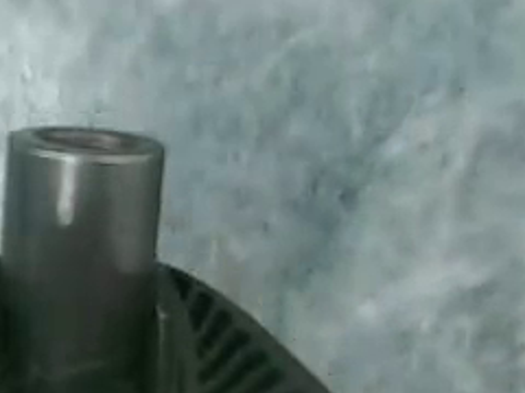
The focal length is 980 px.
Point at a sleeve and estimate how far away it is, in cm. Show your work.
Position in the image: (79, 221)
Edge pixels: (4, 288), (155, 290)
Span in pixels = √((155 - 4)² + (290 - 288)²) = 151 px
True span ≈ 1.8 cm
Depth = focal length × true span / span in pixels = 980 × 1.8 / 151 = 11.7 cm
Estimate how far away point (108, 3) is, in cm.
14.3
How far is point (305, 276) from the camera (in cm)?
14.7
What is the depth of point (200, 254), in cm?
14.6
